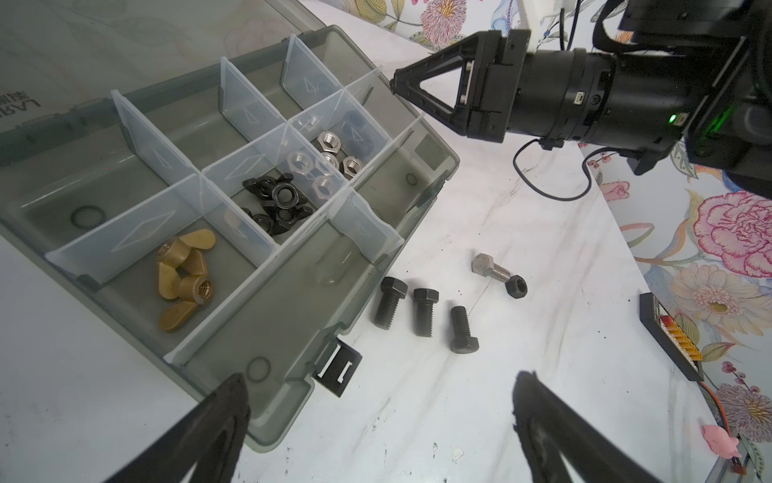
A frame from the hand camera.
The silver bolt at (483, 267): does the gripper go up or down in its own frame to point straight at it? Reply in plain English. For pointing at the silver bolt at (483, 267), the required vertical shift in the gripper's frame is down.
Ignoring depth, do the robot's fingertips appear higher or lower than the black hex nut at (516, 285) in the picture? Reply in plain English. The robot's fingertips are lower in the picture.
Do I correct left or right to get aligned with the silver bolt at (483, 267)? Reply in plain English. Right, as far as I can tell.
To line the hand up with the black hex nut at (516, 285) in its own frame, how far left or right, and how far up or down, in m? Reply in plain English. In the tool frame, pointing the fingers straight at the black hex nut at (516, 285) calls for a shift of 0.168 m right and 0.115 m down.
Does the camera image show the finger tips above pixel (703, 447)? Yes.
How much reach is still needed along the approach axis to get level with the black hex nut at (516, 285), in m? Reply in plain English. The black hex nut at (516, 285) is 0.209 m ahead.
